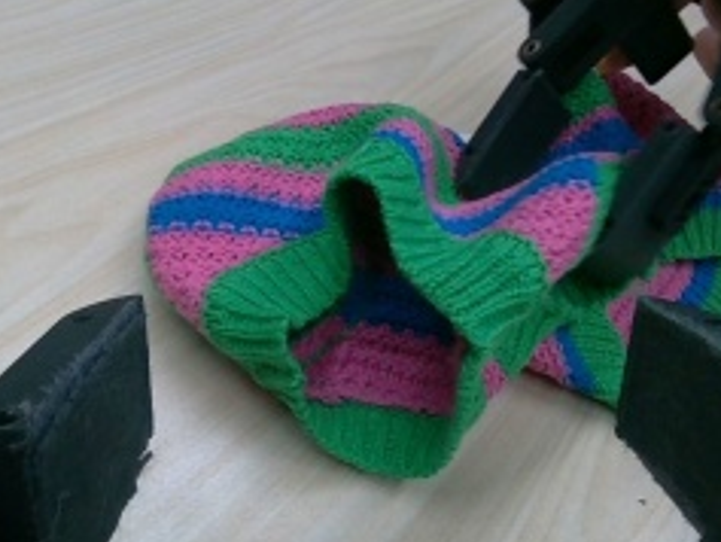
**What's the range from the camera to the spot at pixel [104, 248]? Report lengths in centimetres.**
20.0

**What's the camera depth reading for the spot at pixel [439, 400]? Report lengths in centimetres.**
16.9

**Tell me if the spot at pixel [95, 126] is farther away than the spot at pixel [150, 306].**
yes

